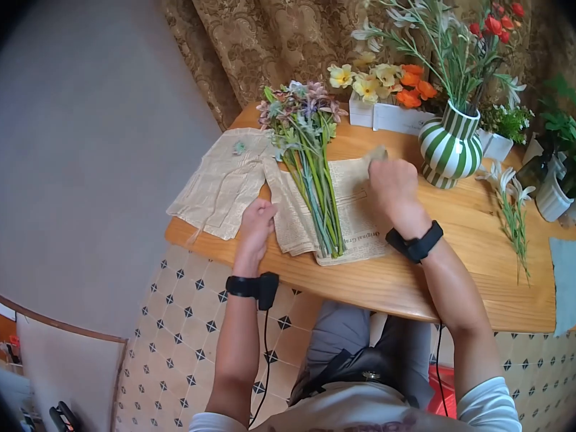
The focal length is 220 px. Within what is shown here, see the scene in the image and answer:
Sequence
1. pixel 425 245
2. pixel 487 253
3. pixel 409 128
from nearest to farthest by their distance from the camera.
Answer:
1. pixel 425 245
2. pixel 487 253
3. pixel 409 128

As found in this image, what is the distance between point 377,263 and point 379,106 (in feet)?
1.31

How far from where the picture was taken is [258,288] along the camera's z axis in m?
0.38

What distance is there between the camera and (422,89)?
0.39 metres

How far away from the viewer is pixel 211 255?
50.4 cm

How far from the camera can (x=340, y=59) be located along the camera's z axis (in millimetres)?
751

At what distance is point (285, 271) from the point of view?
43.0cm

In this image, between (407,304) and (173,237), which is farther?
(173,237)

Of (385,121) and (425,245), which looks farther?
(385,121)

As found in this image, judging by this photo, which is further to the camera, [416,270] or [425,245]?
[416,270]

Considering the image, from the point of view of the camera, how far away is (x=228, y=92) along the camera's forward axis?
118.8cm

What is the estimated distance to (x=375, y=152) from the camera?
500mm

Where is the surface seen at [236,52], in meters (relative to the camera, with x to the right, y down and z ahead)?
(-0.247, -0.770, 0.815)

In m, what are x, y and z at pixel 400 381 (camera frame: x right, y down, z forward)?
(0.261, 0.387, 0.361)

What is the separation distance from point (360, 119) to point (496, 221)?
18.04 inches

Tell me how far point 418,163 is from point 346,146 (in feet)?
0.71

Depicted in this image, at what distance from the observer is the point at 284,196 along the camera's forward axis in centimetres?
44.0

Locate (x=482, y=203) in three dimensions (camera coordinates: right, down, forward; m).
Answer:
(0.466, -0.034, 0.380)

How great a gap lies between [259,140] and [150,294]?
1.49 m

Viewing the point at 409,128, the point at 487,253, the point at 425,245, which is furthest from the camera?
the point at 409,128

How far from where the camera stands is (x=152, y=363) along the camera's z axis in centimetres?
111.0

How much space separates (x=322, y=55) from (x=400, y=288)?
950 millimetres

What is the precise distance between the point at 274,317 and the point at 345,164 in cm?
90.9
